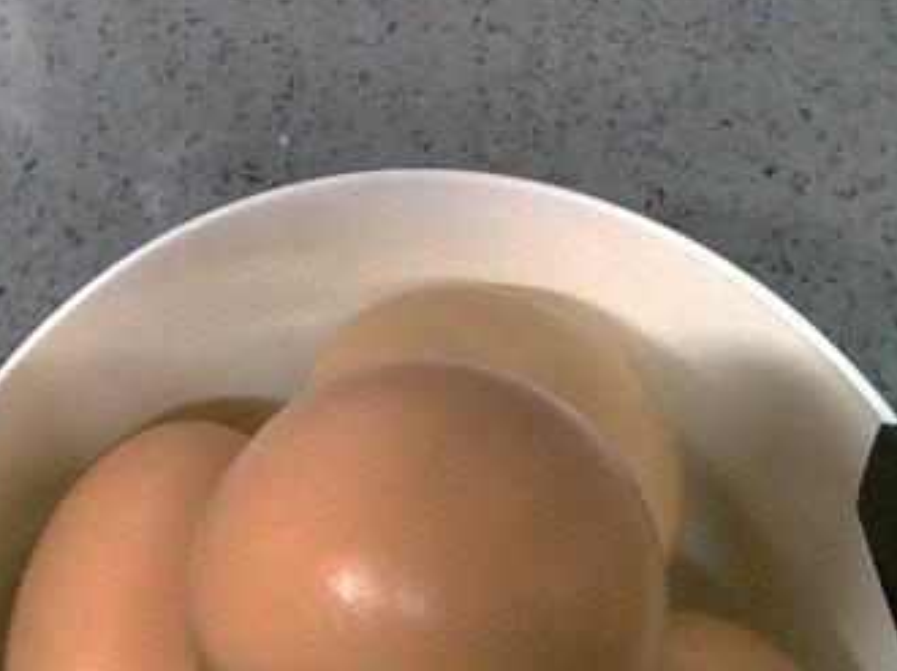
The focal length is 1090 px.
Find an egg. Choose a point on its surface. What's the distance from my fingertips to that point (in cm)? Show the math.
Where the fingertips would meet: at (403, 452), depth ~ 10.0 cm
Egg: at (428, 569), depth ~ 8.4 cm
Forward = object depth - fingertip depth = 8.4 - 10.0 = -1.6 cm
Right of the fingertips ~ 0.1 cm
Down from the fingertips ~ 0.6 cm
Total distance = sqrt(forward**2 + right**2 + down**2) = sqrt((-1.6)**2 + 0.1**2 + 0.6**2) = 1.7 cm
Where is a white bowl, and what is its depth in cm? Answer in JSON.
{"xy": [226, 305], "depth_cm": 14.6}
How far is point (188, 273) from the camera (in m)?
0.14
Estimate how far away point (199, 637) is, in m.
0.10
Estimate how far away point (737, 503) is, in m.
0.14
